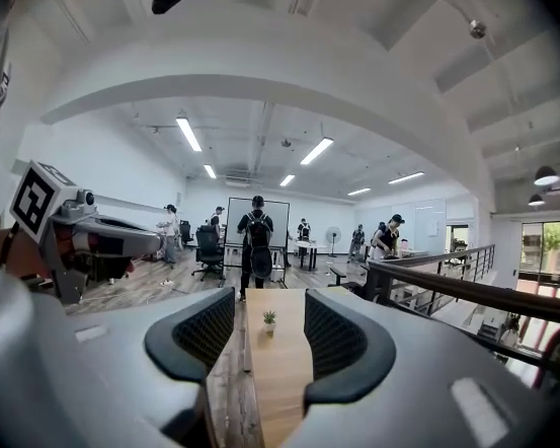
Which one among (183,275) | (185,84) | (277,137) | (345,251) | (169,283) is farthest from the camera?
(345,251)

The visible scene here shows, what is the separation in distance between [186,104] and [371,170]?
6.488 meters

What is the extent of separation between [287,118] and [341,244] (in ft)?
19.288

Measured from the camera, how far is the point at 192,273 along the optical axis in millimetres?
3253

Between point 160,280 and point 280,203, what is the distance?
3.010 meters

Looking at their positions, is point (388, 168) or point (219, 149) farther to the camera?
point (388, 168)

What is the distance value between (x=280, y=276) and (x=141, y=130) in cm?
506.6

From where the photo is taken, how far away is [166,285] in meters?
2.415

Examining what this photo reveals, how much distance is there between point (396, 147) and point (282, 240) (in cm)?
447.0

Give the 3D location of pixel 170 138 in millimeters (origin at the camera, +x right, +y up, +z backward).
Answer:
(-3032, 2405, -3322)

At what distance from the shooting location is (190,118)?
2.706 metres

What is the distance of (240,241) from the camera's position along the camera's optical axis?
2997 mm

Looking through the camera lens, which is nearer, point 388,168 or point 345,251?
point 388,168

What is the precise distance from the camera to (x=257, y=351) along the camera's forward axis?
474 mm

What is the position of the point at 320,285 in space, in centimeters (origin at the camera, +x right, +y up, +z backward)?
(99.2, -148.3, -357.4)

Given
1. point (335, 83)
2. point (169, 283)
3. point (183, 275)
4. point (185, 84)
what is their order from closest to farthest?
1. point (185, 84)
2. point (335, 83)
3. point (169, 283)
4. point (183, 275)

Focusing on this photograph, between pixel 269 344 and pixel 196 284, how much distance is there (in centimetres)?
293.3

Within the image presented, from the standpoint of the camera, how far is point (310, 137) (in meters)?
3.935

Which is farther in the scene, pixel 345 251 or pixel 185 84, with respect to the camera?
pixel 345 251

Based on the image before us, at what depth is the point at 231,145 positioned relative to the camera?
4.177 m

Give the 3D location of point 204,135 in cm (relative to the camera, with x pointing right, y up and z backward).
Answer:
(-205.3, 244.1, -353.7)

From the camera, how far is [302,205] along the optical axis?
6668 millimetres

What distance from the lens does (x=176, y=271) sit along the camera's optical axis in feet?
10.797
